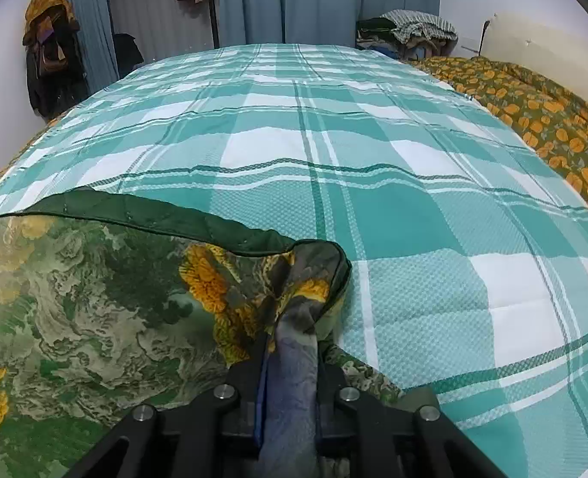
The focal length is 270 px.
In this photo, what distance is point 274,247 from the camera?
0.419ft

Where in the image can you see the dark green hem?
(159, 220)

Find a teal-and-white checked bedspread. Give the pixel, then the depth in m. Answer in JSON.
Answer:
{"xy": [374, 181], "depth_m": 0.199}

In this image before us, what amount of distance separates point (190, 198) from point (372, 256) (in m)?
0.132

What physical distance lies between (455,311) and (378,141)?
0.640ft

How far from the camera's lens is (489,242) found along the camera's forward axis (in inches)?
6.01

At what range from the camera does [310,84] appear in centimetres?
43.8

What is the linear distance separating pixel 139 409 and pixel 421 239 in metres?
0.167

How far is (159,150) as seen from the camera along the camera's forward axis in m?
0.246

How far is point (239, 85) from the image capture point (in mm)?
439

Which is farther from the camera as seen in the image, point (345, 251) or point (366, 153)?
point (366, 153)

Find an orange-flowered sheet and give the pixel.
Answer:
(554, 117)

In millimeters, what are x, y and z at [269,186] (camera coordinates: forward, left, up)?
(191, 17, 39)

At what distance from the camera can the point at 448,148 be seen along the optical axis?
261mm

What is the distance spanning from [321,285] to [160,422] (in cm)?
7.9

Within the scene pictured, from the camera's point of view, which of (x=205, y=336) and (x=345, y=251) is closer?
(x=205, y=336)

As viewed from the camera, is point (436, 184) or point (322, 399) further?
point (436, 184)

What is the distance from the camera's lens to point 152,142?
263 millimetres

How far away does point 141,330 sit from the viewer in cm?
8.5

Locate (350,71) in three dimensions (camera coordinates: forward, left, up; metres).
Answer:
(0.585, -0.152, 0.448)
